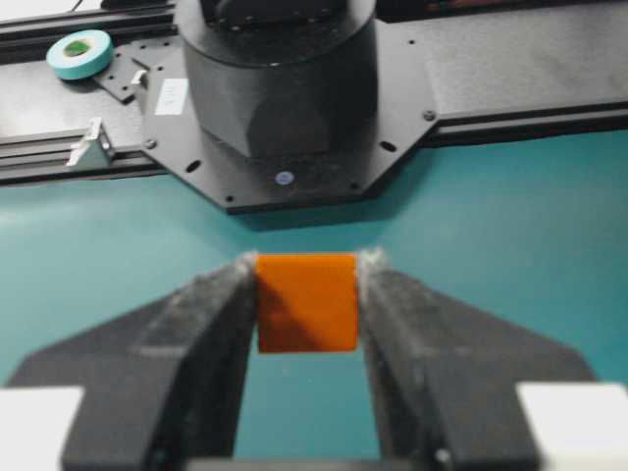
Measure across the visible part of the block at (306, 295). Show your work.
True span ≈ 2.5 cm
Edge pixels: (306, 254), (308, 352)
Apparent span = √((308 − 306)² + (352 − 254)²) = 98 px
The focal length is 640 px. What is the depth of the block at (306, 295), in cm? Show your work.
Depth = focal length × true span ÷ apparent span = 640 × 2.5 ÷ 98 = 16.3 cm
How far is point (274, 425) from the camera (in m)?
0.34
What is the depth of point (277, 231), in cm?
41.8
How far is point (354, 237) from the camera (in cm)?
40.9
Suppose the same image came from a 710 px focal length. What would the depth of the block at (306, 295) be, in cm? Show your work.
Depth = focal length × true span ÷ apparent span = 710 × 2.5 ÷ 98 = 18.1 cm
